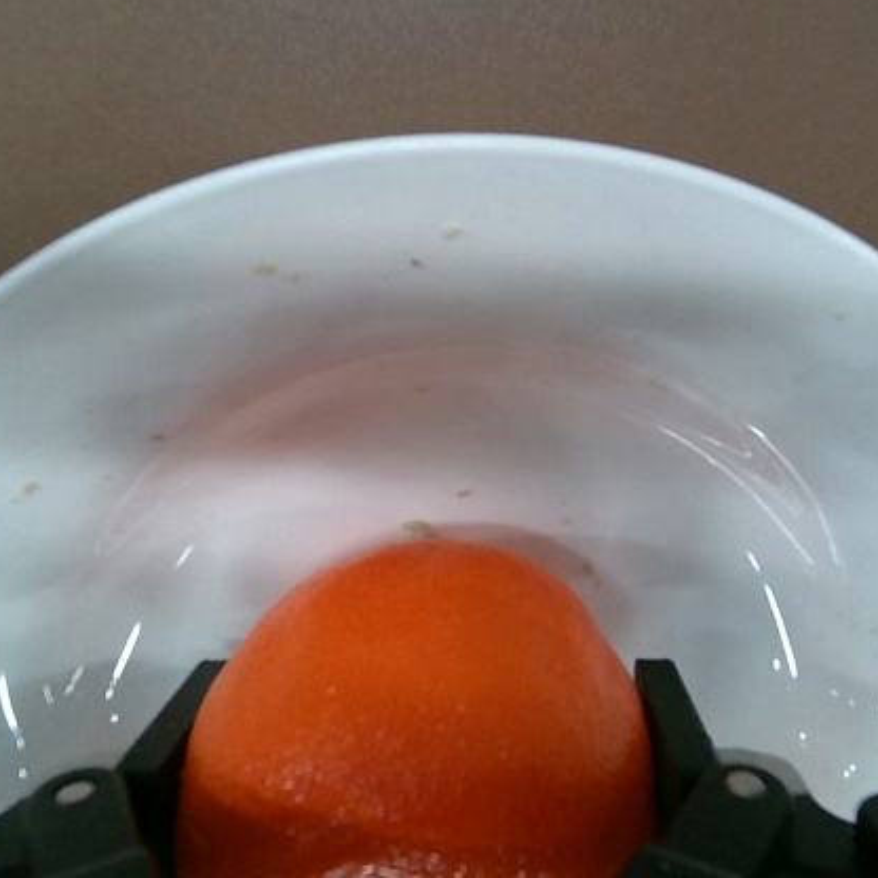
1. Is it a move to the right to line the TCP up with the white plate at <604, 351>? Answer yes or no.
Yes.
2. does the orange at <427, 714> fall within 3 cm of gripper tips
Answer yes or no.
No.
